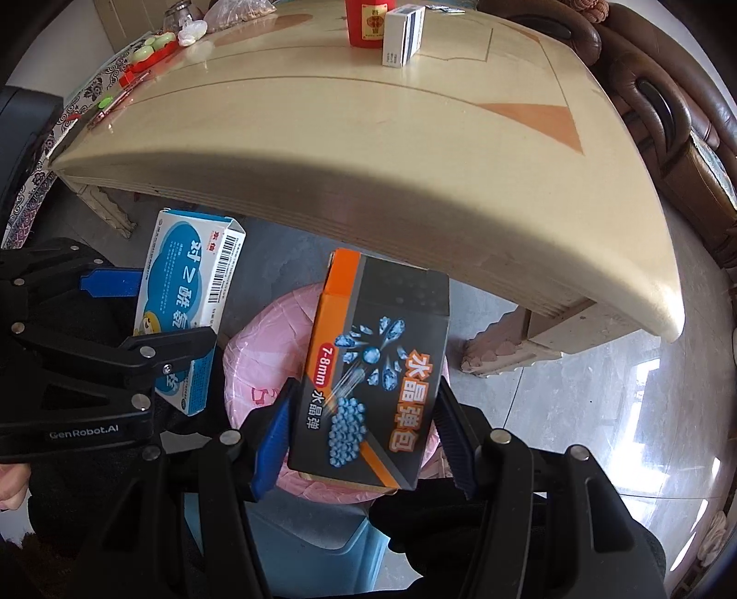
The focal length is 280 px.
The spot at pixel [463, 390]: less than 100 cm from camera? yes
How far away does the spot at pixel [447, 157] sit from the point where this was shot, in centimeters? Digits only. 15.1
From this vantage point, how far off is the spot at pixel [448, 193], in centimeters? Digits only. 14.3
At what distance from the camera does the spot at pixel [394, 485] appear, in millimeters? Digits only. 91
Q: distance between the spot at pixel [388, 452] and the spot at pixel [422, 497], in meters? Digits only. 0.300
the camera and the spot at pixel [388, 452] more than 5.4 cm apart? yes
